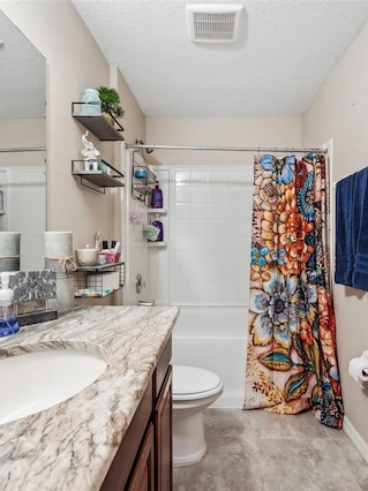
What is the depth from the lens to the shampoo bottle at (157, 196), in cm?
279.9
